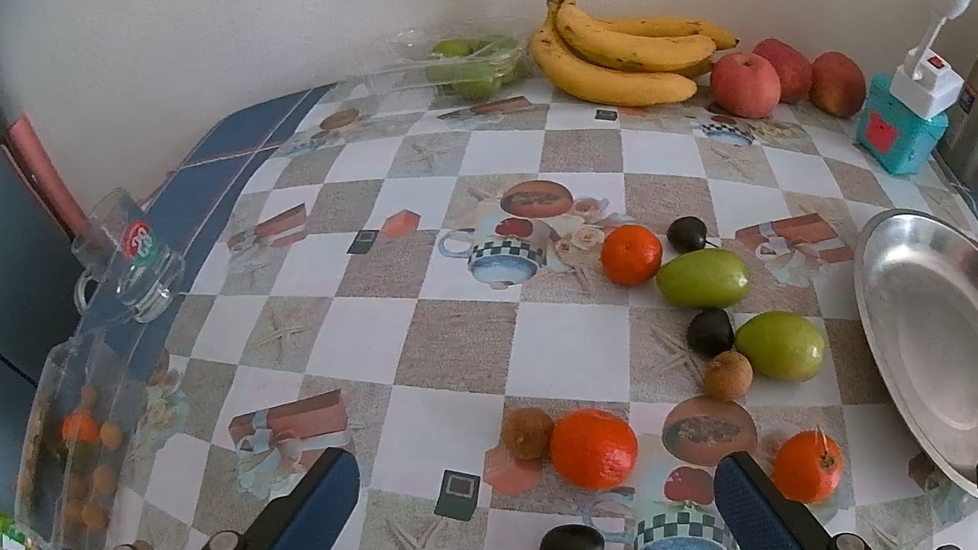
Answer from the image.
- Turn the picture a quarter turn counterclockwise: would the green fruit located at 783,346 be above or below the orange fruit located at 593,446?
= above
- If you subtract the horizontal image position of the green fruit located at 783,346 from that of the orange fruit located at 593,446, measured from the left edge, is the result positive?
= no
